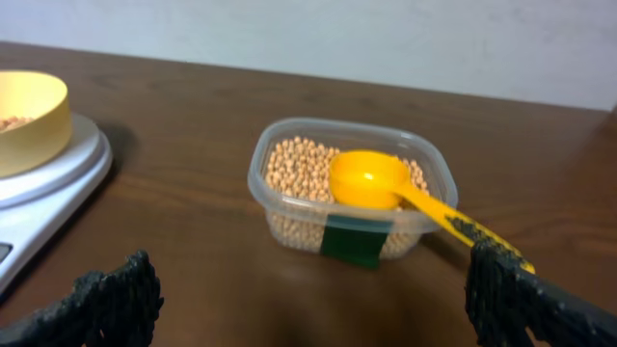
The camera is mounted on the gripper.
> the move, not forward, that aims the claw at the bowl at (33,91) in millimeters?
left: 261 mm, up: 19 mm
> Suppose you drive the end effector forward by 87 mm. Would you still come up short of the yellow scoop?
yes
> The bowl at (33,91) — how far ahead of the fingertips along the approach axis in millimeters?
226 mm
> Left or right of the claw is the yellow scoop?
right
> In the direction the fingers point, how far is the scale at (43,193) ahead of the jaws in millimeters?
149 mm
> Relative to where the hand is now, is the scale left or right?
left
